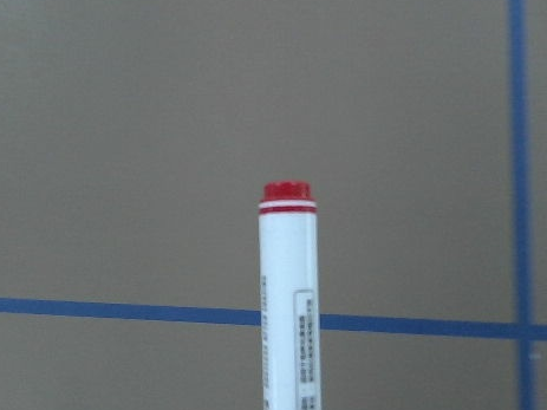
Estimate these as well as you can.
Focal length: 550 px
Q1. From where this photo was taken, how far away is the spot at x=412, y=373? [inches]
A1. About 14.2 inches

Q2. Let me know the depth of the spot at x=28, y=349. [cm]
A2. About 41.3 centimeters

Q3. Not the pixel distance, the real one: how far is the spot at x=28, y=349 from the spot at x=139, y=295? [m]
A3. About 0.103 meters

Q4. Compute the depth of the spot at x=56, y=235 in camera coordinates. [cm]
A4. About 41.0 centimeters

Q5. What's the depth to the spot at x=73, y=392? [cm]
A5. About 40.6 centimeters

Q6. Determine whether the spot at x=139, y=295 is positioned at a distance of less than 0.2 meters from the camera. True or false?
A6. False

